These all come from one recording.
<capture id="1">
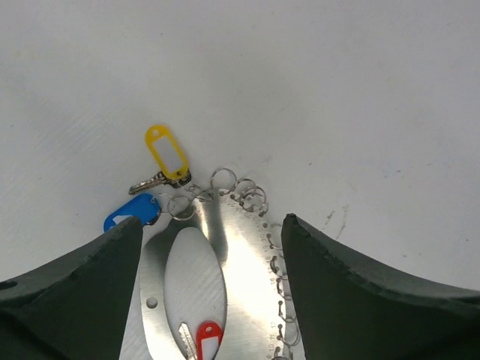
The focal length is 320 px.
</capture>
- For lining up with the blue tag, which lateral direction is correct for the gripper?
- left
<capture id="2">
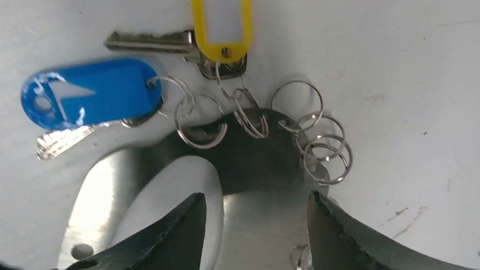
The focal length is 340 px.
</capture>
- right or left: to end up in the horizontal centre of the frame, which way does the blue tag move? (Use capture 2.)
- right
